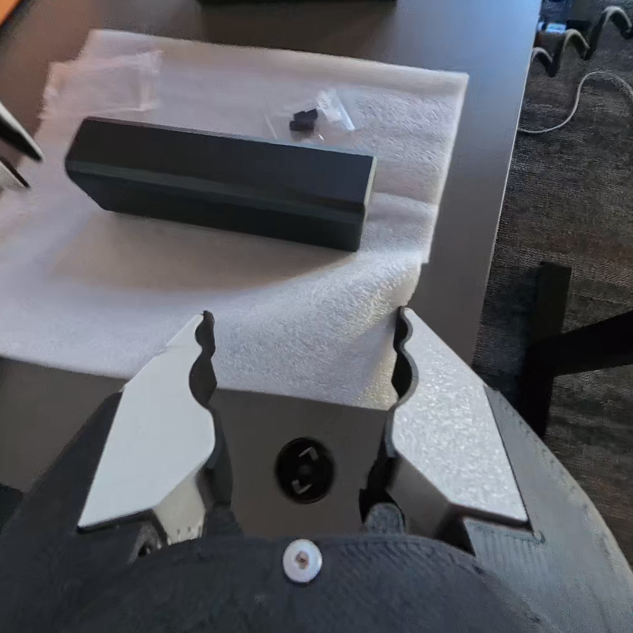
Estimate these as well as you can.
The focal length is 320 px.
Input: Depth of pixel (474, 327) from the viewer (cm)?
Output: 19.6 cm
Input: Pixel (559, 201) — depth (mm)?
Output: 996 mm
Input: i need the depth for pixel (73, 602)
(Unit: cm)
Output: 4.5 cm
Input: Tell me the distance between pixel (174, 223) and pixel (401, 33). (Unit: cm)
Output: 23.1 cm
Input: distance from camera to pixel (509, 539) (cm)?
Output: 5.5 cm
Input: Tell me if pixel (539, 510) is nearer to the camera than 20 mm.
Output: no
